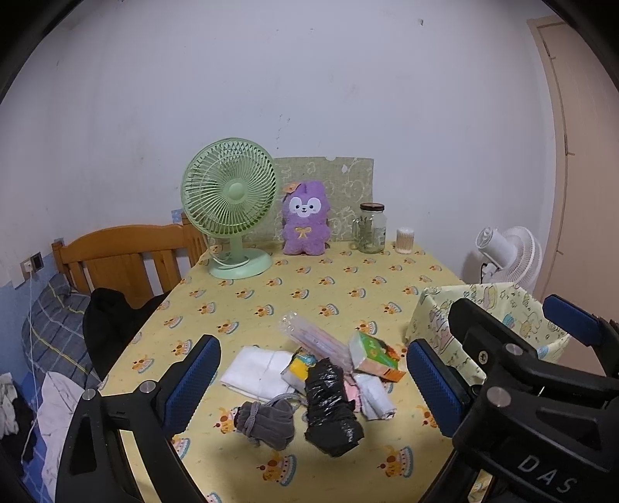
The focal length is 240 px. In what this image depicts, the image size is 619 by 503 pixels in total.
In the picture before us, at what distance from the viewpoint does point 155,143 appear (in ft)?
1.997

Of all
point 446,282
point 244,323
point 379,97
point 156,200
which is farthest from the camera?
point 156,200

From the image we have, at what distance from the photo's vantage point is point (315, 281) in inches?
21.42

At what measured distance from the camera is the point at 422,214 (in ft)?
2.555

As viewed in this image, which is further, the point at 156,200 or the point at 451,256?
the point at 451,256

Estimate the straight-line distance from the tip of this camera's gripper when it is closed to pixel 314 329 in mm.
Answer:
154

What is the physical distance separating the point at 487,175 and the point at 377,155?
499mm

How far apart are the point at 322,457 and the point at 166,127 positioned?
0.939 metres

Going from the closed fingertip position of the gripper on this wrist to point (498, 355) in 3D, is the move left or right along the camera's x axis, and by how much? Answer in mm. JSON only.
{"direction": "right", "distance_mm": 62}

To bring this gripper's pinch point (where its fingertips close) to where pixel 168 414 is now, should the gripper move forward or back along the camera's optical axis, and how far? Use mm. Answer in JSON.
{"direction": "back", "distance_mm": 70}

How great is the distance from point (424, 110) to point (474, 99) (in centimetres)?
27.4

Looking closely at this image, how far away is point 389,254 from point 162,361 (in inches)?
25.16

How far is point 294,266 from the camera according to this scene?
623 millimetres

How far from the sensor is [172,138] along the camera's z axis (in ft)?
2.005

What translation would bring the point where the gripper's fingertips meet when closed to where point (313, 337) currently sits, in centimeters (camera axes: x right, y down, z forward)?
(0.2, 4.2, 13.8)

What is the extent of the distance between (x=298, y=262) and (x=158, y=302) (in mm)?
621

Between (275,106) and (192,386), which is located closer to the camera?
(192,386)

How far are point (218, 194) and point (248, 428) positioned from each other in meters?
0.418

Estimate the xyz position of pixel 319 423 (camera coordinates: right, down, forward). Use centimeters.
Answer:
(0.8, 14.9, 19.9)

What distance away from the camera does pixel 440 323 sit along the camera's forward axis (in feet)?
0.772

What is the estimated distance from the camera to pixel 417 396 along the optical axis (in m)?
0.248

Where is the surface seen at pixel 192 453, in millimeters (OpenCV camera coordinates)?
(-129, 197, 176)

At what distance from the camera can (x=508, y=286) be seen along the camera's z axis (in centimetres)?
29.3

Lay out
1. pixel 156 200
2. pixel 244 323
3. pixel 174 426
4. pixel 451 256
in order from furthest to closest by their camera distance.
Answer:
pixel 451 256, pixel 156 200, pixel 244 323, pixel 174 426

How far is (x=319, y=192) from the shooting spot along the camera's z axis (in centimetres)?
69.0

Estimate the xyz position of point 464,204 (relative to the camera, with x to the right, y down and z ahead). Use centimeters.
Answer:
(59.6, -25.9, 76.6)
